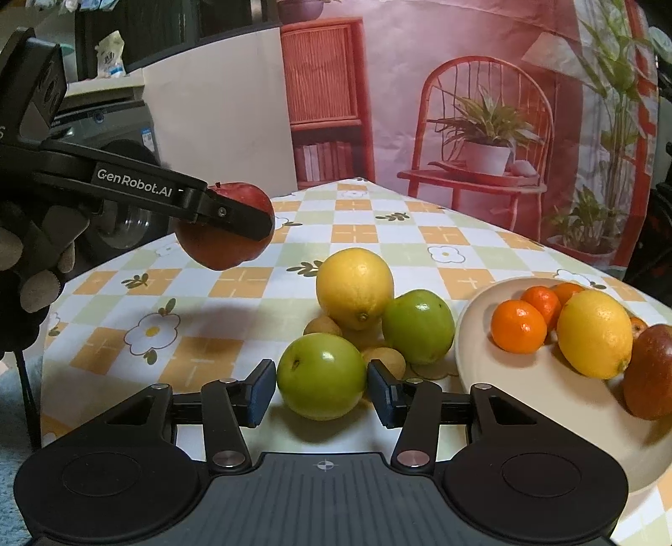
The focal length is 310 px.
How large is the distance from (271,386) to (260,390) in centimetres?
1.7

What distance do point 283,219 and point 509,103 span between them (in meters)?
0.696

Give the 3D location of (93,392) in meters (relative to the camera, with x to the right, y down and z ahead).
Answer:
(-0.176, 0.076, 0.185)

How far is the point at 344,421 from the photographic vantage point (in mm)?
165

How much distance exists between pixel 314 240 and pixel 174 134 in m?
1.076

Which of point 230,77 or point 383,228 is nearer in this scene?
point 383,228

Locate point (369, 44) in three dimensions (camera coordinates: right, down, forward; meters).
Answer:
(0.117, -0.608, 0.582)

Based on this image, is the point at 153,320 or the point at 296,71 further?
the point at 296,71

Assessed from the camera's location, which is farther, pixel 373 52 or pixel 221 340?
pixel 373 52

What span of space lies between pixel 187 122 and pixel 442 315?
1.248 m

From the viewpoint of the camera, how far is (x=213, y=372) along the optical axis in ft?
0.665

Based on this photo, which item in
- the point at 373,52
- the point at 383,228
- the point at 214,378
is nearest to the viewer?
the point at 214,378

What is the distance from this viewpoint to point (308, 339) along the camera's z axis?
0.138 m

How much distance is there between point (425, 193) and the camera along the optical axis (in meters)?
0.799

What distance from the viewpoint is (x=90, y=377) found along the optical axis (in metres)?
0.198

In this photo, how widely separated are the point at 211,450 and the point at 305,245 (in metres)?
0.309

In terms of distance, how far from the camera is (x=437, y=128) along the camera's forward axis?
689mm

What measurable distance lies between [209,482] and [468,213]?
909 millimetres

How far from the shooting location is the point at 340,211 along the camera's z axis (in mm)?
444

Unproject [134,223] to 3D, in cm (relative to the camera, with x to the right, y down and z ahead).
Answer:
(-73.2, -27.3, 104.7)

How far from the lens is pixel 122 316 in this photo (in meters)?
0.266

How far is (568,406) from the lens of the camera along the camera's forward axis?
0.461 feet

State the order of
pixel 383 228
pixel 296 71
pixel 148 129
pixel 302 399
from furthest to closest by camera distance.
pixel 148 129 → pixel 296 71 → pixel 383 228 → pixel 302 399
